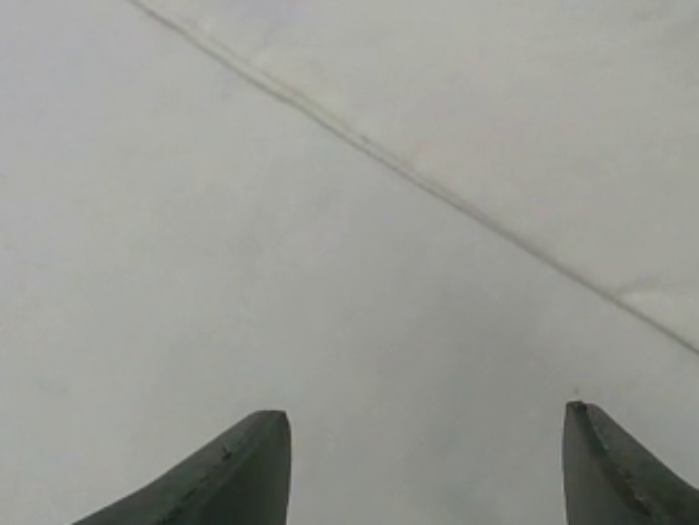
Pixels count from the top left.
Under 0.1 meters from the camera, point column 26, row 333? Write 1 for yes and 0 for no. 0
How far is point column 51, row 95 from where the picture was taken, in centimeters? ~29 centimeters
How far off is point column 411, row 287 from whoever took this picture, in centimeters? ~25 centimeters
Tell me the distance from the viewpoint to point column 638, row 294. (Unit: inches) ~9 inches
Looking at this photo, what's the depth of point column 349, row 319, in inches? ~10 inches
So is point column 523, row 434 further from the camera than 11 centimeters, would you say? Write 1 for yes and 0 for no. 1
